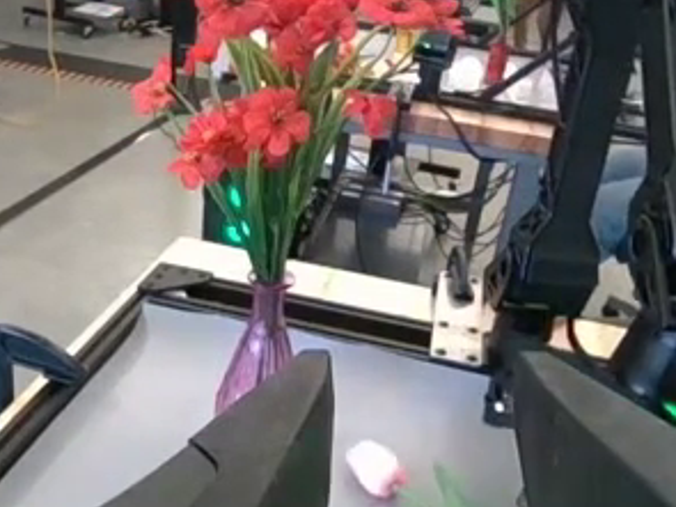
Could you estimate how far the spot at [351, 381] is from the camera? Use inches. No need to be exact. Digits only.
26
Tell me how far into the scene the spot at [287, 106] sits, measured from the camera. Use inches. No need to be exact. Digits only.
16
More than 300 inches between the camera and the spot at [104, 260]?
no
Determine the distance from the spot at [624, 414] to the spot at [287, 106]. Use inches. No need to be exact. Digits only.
13
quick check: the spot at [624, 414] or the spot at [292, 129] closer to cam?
spot at [624, 414]
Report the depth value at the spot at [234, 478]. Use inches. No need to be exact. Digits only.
3
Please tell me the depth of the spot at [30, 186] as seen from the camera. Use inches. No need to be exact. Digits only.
122
